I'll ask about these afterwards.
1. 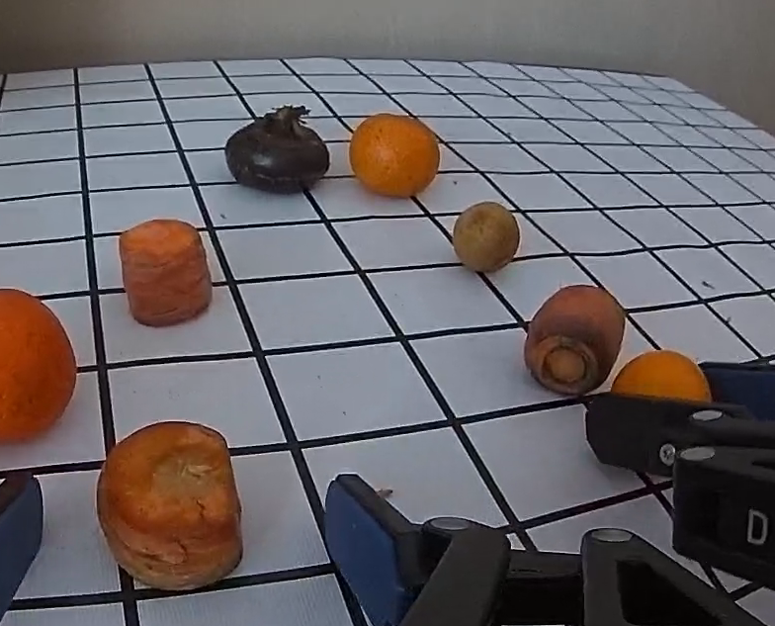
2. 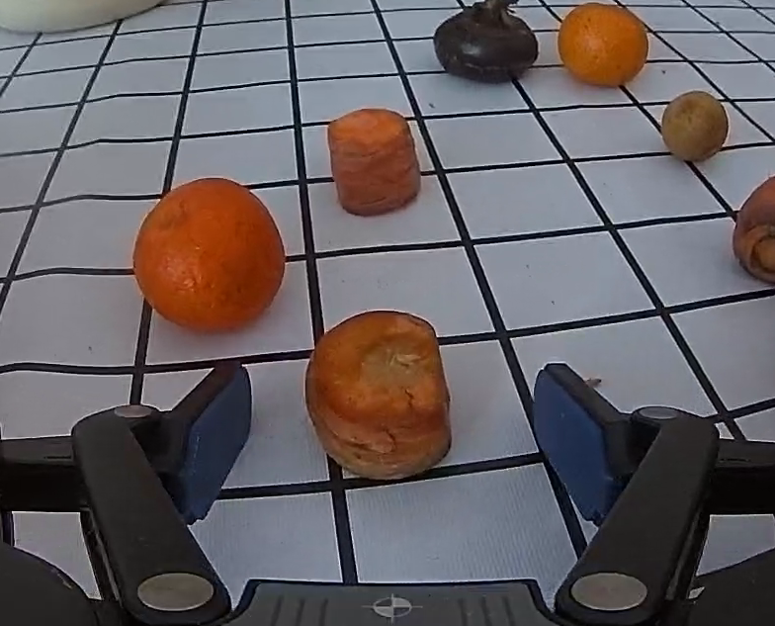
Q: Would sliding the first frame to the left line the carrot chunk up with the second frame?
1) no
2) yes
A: 1
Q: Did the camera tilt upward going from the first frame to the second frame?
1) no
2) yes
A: 1
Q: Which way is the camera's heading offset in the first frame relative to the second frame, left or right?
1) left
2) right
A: 2
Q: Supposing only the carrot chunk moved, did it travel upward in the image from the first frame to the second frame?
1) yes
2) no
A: 1
